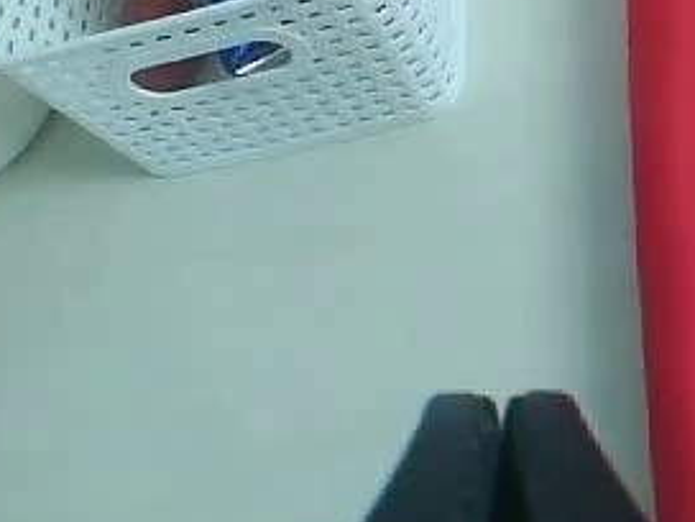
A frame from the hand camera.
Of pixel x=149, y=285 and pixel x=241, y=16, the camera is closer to pixel x=241, y=16.
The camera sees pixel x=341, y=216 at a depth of 0.424 m.
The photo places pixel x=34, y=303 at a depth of 0.463 m.
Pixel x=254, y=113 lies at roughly 0.422 m from the camera.
